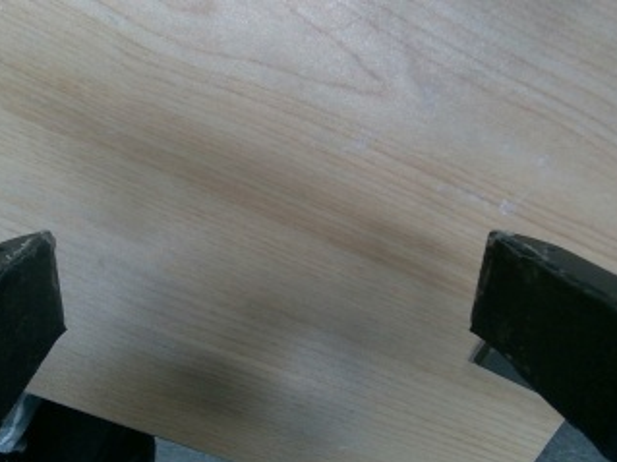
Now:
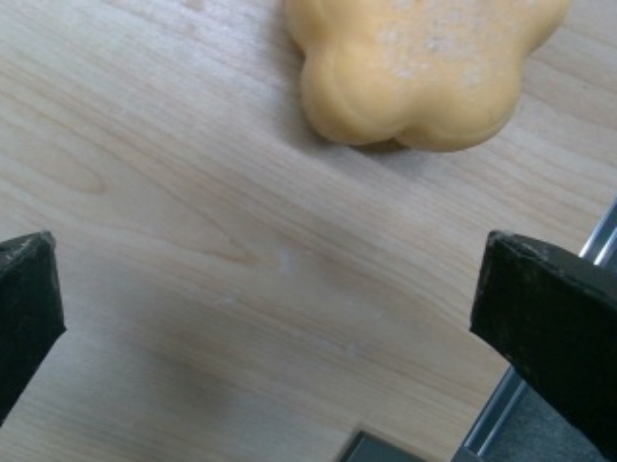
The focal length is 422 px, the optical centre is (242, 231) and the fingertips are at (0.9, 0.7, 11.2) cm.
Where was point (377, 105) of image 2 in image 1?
out of view
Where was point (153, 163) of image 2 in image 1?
out of view
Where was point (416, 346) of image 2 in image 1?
[587, 201]
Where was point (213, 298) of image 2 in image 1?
[341, 144]
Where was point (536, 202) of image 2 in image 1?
out of view
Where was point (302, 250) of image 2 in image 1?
[450, 77]
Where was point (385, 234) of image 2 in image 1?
[556, 51]
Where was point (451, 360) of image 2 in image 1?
out of view
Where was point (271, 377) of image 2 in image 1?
[407, 243]
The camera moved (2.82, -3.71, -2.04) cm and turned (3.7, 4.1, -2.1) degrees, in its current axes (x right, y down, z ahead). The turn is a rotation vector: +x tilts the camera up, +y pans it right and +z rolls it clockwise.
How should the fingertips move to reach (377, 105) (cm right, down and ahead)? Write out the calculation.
Match in image 1: out of view, so can't triangulate
Depth ≈ 9.4 cm
Right of the camera = (x − centre x) × depth / focal length = (377 − 242) × 9.4 / 422 = 3.0 cm
Down from the camera = (y − centre y) × depth / focal length = (105 − 231) × 9.4 / 422 = -2.8 cm
From the fingertips = (right, down, depth) − fingertips = (3.0, -2.8, 9.4) − (0.9, 0.7, 11.2) = (2.1, -3.5, -1.8) cm
Between the fingers? no
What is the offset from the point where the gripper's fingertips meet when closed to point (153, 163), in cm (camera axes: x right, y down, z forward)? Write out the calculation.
Match in image 1: out of view, so can't triangulate
Depth ≈ 12.7 cm
Right of the camera = (x − centre x) × depth / focal length = (153 − 242) × 12.7 / 422 = -2.7 cm
Down from the camera = (y − centre y) × depth / focal length = (163 − 231) × 12.7 / 422 = -2.0 cm
From the fingertips = (right, down, depth) − fingertips = (-2.7, -2.0, 12.7) − (0.9, 0.7, 11.2) = (-3.6, -2.7, 1.5) cm
Between the fingers? no
